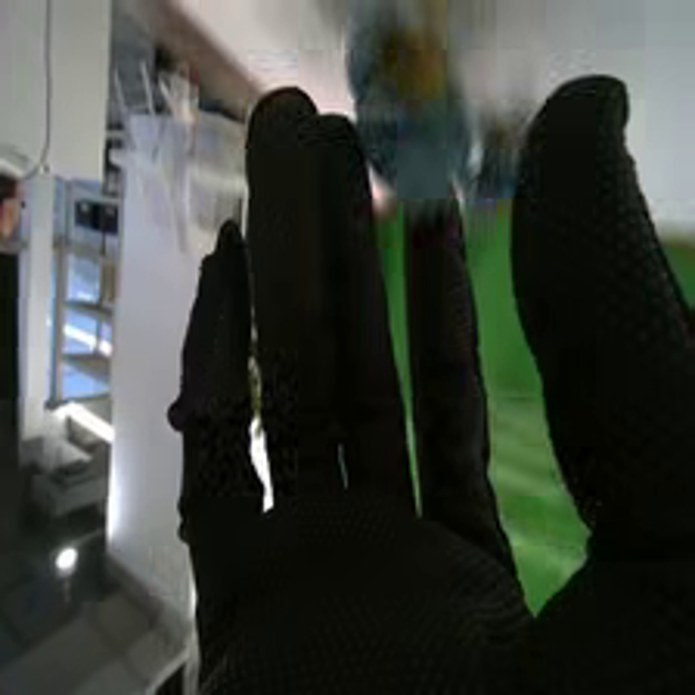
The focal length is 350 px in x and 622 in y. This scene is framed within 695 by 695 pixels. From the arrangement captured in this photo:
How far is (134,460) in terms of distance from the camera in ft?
10.083

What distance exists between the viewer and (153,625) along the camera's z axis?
3021 millimetres

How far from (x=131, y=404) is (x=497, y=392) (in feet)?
10.230

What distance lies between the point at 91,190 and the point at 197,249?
7.072 feet

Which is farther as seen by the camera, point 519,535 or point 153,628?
point 153,628

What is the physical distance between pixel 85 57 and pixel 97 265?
2.684 meters

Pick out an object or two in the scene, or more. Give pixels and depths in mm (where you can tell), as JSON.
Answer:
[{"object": "dim floor", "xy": [54, 622], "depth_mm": 2899}, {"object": "bluish flower", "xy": [408, 131]}]

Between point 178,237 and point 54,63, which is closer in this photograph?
point 54,63

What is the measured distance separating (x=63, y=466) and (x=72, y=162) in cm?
324.5

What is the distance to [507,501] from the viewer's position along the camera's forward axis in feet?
3.534

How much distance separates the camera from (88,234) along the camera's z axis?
3937 mm

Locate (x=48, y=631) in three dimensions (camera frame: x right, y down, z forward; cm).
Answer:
(-246.4, 131.1, 283.2)

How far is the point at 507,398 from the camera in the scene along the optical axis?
3.545 feet

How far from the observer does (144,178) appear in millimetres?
2856

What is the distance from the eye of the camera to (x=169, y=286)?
2.895m

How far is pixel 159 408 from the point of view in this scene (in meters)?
2.948

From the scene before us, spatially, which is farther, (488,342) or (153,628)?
(153,628)

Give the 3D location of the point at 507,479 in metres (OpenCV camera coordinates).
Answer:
(0.483, 0.234, 1.079)
